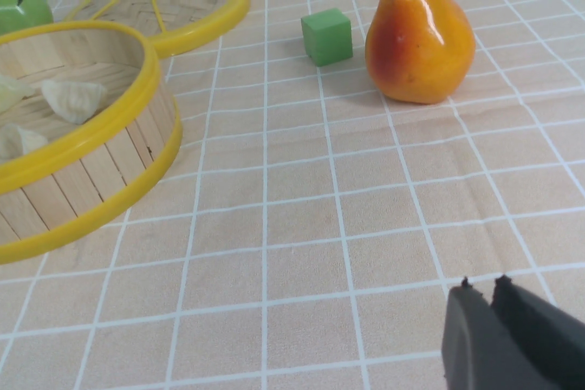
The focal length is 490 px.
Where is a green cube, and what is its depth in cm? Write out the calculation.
Location: (326, 28)
Opposite edges: (304, 43), (351, 30)
Size in pixels = sqrt((351 - 304)^2 + (43 - 30)^2) = 49 px
Real size: about 4.5 cm
Depth = focal length * real size / size in pixels = 490 * 4.5 / 49 = 45.0 cm
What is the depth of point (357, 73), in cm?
43.9
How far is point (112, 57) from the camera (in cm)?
45.5
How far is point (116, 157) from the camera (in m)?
0.332
